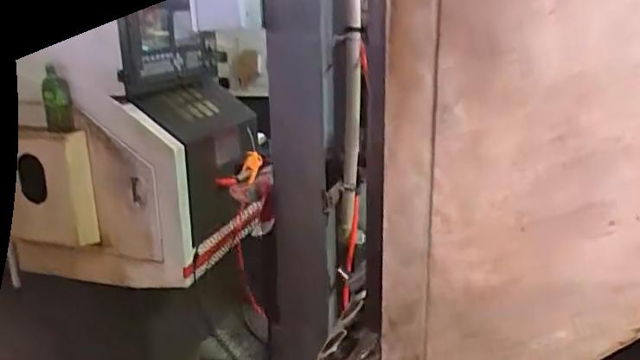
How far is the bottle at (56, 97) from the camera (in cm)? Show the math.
Endpoints: (49, 63), (62, 132)
Physical span ≈ 22.5 cm
Span in pixels = √((62 - 49)² + (132 - 63)²) = 70 px
Focal length ≈ 550 px
Depth = focal length × physical span / span in pixels = 550 × 22.5 / 70 = 176.8 cm
